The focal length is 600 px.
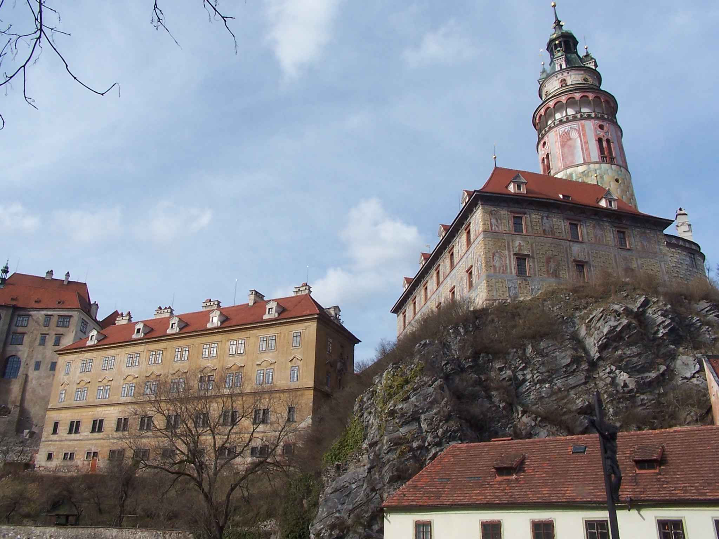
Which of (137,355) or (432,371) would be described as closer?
(432,371)

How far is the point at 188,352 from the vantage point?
47.7 meters

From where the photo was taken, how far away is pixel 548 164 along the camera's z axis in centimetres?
4819

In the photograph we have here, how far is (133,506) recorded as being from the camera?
35.6m

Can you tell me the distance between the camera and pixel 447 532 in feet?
63.2

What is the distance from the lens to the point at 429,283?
44.5m

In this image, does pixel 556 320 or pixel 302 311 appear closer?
pixel 556 320

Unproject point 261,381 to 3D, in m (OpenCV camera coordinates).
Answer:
(-7.10, 8.15, 43.75)

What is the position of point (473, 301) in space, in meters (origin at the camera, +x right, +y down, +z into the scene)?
(6.56, 1.88, 34.94)

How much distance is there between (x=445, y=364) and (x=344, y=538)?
920 cm

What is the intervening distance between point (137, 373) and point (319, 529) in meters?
28.9

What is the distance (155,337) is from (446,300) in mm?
24861

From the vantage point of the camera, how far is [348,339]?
48.6 meters

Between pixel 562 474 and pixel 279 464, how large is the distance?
16018mm

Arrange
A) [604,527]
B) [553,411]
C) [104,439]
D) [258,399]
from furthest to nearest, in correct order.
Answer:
1. [104,439]
2. [258,399]
3. [553,411]
4. [604,527]

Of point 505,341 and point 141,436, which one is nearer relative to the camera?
point 505,341

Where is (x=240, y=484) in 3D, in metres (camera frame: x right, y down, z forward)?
(-6.28, 11.35, 31.89)

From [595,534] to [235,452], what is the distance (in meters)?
20.3

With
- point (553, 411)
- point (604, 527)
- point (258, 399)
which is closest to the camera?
point (604, 527)

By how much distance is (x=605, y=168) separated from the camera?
4472cm

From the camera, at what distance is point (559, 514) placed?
18.2 metres

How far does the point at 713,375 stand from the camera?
2509cm

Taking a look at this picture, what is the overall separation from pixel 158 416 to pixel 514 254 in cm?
2792
